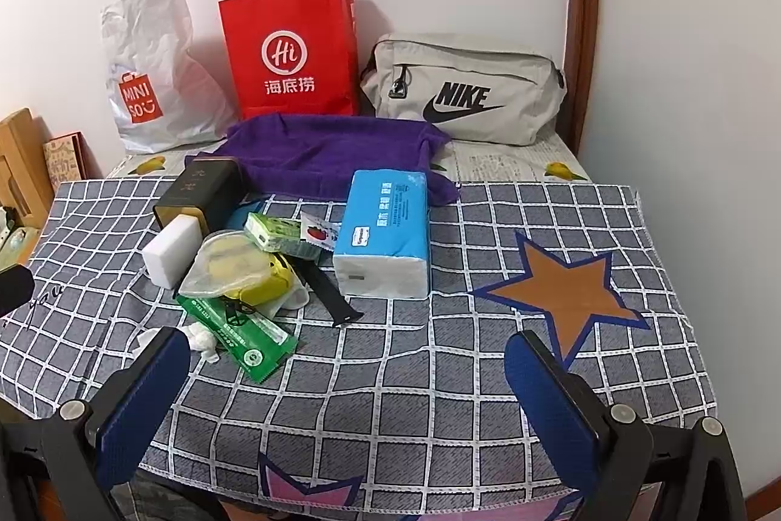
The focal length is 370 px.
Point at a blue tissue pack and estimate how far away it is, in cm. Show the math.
Pixel: (381, 256)
Edge pixels: (339, 234), (427, 234)
Apparent span = 427 − 339 = 88 px
Real span ≈ 8.6 cm
Distance = focal length × real span ÷ apparent span = 370 × 8.6 ÷ 88 = 36.2 cm
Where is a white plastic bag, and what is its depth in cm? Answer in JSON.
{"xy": [165, 102], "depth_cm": 60.1}
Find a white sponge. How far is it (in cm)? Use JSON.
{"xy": [169, 256], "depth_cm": 37.7}
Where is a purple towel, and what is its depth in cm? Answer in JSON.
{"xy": [310, 157], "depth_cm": 59.9}
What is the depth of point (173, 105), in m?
0.610
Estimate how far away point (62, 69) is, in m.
0.733
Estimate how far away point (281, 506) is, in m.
0.224
